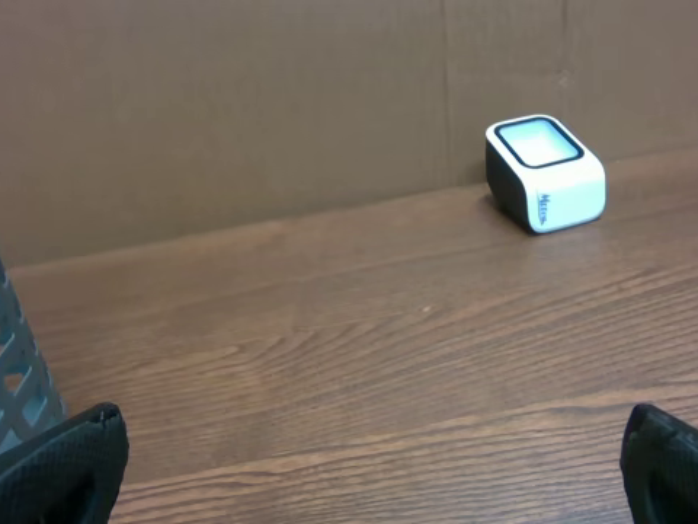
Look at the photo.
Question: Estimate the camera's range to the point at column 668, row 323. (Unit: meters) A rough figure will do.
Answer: 0.34 m or so.

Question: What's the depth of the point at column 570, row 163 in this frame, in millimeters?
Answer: Roughly 463 mm.

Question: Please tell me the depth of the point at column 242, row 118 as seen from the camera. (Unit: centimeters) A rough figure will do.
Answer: It's about 57 cm away.

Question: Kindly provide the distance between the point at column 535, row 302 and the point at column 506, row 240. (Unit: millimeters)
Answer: It's about 107 mm.

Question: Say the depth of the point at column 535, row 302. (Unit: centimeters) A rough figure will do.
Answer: The depth is 38 cm.

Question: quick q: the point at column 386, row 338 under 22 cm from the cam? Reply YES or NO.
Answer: NO

